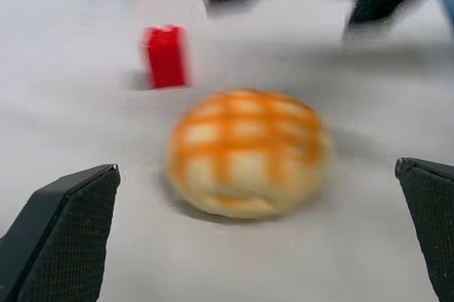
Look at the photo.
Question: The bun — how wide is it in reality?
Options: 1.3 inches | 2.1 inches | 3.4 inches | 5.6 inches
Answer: 3.4 inches

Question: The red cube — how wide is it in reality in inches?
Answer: 1.2 inches

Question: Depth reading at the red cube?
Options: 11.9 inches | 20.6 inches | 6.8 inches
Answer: 11.9 inches

